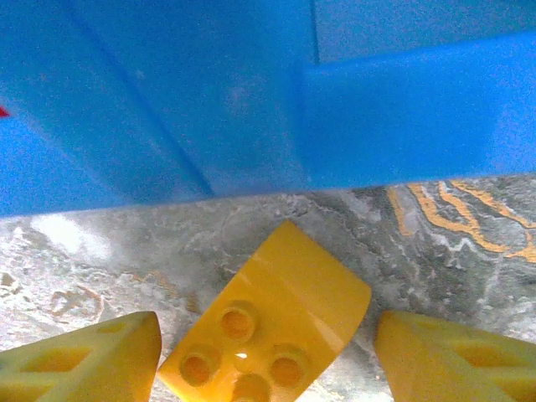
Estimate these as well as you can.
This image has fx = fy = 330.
The gripper's vertical error to the yellow lego at 291,309, expressed in its own frame, is 14 mm up.
Lining my fingers up with the yellow lego at 291,309 takes a sideways move of 4 mm right.
